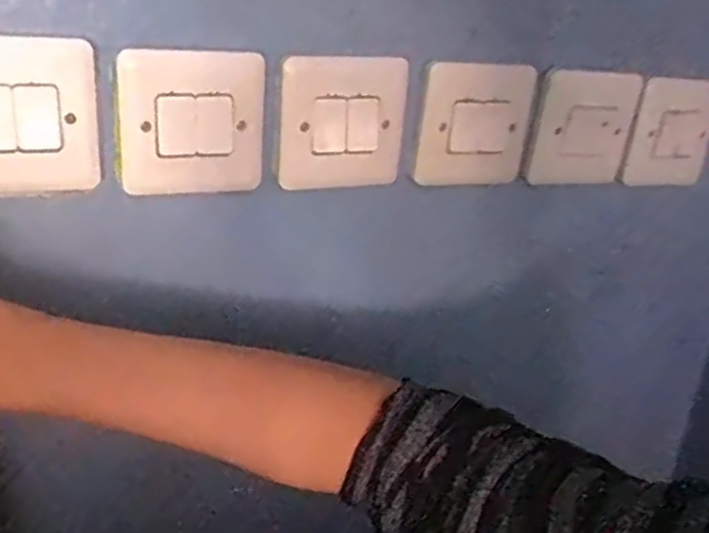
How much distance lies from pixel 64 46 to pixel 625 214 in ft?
1.361

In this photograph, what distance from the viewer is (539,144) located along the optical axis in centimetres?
50.1

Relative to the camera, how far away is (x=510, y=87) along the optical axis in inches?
18.31

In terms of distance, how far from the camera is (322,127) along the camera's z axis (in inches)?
16.87

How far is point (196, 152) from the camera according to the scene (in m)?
0.405

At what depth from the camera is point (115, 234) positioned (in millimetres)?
418

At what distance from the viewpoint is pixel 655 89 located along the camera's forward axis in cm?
51.4

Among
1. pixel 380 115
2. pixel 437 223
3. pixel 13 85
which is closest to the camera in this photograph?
pixel 13 85

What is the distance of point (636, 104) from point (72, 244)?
1.292 feet

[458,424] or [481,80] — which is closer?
[458,424]

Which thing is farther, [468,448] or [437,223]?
[437,223]

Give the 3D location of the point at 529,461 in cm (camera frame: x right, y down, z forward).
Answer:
(8.3, 9.3, 34.6)

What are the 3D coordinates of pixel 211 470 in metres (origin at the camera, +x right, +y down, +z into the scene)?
(-0.077, 0.110, 0.390)

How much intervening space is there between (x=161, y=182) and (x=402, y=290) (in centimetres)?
23.9

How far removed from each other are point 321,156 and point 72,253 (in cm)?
15.4

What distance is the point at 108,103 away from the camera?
383mm

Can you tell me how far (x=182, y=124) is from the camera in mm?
397

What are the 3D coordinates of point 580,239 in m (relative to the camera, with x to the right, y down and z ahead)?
(0.177, -0.021, 0.568)

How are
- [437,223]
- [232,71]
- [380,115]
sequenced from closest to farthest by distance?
[232,71] → [380,115] → [437,223]

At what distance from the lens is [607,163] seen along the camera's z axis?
0.535 meters

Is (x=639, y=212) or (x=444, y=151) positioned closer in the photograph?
(x=444, y=151)

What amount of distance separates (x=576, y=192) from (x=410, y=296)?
5.97 inches

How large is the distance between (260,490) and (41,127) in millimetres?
220
